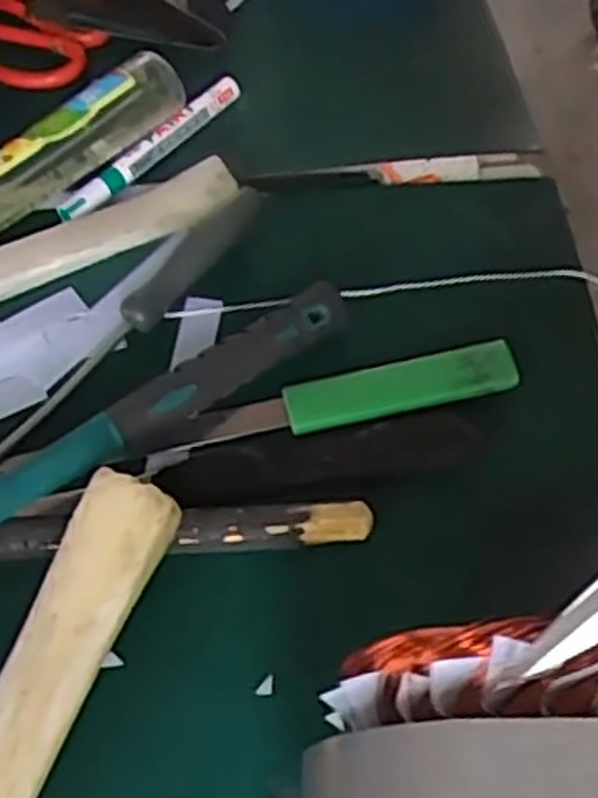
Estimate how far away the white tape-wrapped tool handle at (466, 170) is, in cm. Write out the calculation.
Edges: (369, 174), (541, 165)
Actual size ≈ 10.4 cm
Size in pixels = √((541 − 369)² + (174 − 165)²) = 172 px
Focal length ≈ 950 px
Distance from the camera = focal length × actual size ÷ size in pixels = 950 × 10.4 ÷ 172 = 57.4 cm
